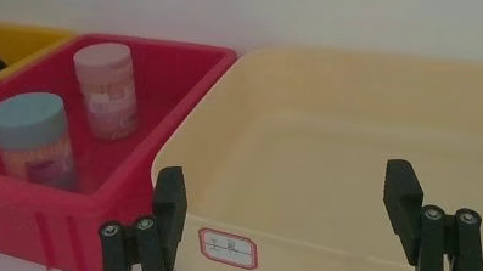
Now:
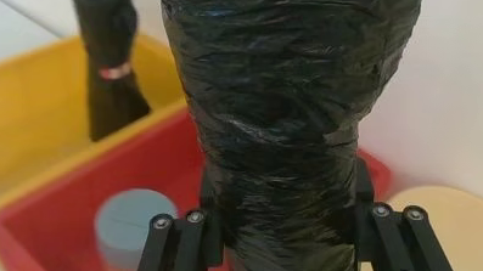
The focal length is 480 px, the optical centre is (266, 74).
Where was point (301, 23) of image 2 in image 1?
moved
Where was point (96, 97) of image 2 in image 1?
out of view
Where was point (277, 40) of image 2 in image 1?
moved
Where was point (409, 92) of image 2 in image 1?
out of view
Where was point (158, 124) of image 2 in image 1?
[25, 66]
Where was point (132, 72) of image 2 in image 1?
out of view
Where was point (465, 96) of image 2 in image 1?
out of view
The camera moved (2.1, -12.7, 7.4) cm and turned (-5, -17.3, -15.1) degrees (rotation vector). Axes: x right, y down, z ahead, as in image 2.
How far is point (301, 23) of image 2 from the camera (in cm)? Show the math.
Match in image 1: it moved, so can't triangulate
Estimated depth ≈ 9.5 cm
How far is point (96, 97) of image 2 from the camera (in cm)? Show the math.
Match in image 1: out of view, so can't triangulate
Estimated depth ≈ 43.1 cm
